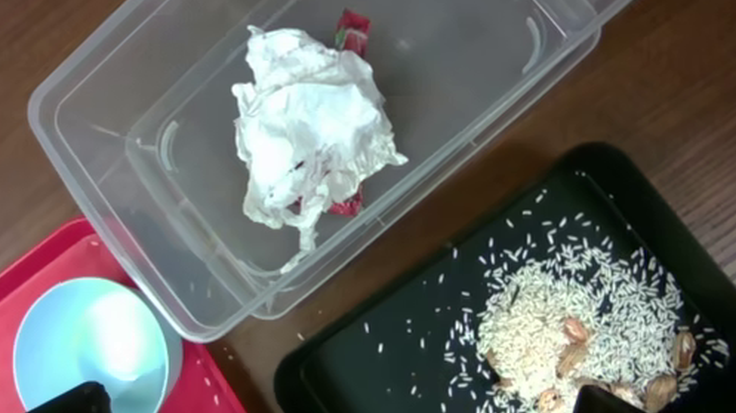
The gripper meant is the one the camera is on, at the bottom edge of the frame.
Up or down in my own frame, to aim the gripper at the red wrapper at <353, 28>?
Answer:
up
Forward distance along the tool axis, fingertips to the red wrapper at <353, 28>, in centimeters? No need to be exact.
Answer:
28 cm
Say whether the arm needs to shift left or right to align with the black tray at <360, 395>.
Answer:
right
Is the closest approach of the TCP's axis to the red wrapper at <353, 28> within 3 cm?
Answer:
no
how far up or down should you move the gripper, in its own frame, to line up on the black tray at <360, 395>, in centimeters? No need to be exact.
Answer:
18 cm down
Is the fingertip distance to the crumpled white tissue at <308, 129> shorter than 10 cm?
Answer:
no
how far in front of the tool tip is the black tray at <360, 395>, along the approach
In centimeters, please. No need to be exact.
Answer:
20 cm
